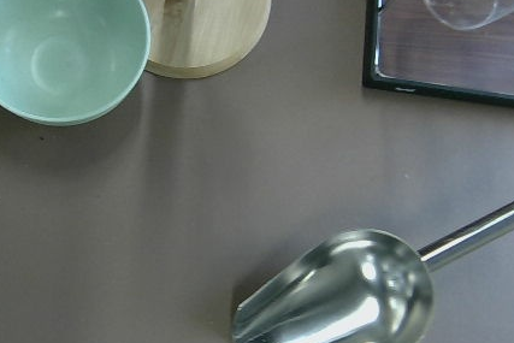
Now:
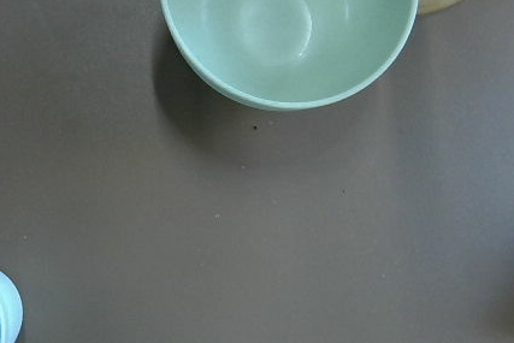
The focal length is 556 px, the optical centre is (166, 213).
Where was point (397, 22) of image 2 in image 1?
[133, 75]
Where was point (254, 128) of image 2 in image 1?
[41, 138]
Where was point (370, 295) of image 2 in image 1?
[102, 277]
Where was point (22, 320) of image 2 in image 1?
out of view
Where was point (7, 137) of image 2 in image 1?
out of view
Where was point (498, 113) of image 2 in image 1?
[228, 159]
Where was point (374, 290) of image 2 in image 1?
[107, 274]
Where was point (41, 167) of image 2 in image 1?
out of view
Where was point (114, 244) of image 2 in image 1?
out of view
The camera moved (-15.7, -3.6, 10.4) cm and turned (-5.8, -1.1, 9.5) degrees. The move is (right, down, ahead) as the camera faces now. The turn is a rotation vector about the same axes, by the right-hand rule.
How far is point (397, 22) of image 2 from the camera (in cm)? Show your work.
Match in image 1: (133, 75)
Lens distortion: small
Corrected for the turn = (133, 75) rotated by (5.8, 1.1, -9.5) degrees = (115, 21)
Disparity in x = 115 - 397 = -282 px
Pixels from centre = 115 - 166 = -51 px
Depth = (focal length * move right - pixels from centre * move ahead) / disparity = (556 * (-15.7) - (-51) * 10.4) / (-282) = (-8729.2 - (-530.4)) / (-282) = -8198.8 / (-282) = 29.1 cm
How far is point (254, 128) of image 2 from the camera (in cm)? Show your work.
Match in image 1: (41, 138)
Lens distortion: small
Corrected for the turn = (41, 138) rotated by (5.8, 1.1, -9.5) degrees = (35, 102)
Disparity in x = 35 - 254 = -219 px
Pixels from centre = 35 - 166 = -131 px
Depth = (focal length * move right - pixels from centre * move ahead) / disparity = (556 * (-15.7) - (-131) * 10.4) / (-219) = (-8729.2 - (-1362.4)) / (-219) = -7366.8 / (-219) = 33.6 cm
